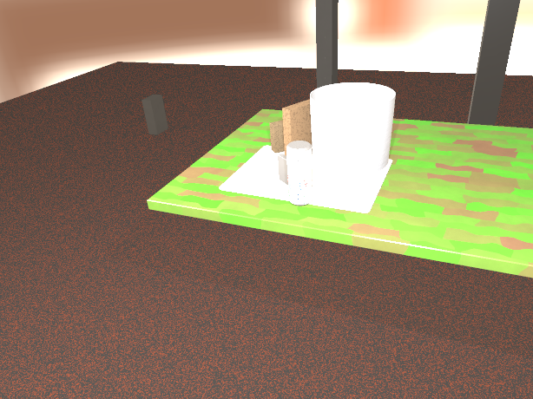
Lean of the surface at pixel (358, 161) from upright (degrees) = 2
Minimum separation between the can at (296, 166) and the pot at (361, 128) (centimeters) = 11.8
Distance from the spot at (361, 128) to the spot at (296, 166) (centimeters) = 20.2
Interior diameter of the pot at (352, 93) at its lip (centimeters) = 20.0
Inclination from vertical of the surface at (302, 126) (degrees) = 0
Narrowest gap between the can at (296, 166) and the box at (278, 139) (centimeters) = 24.7
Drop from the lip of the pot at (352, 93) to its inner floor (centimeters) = 17.1
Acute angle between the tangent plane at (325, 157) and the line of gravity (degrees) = 2
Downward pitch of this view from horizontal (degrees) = 30
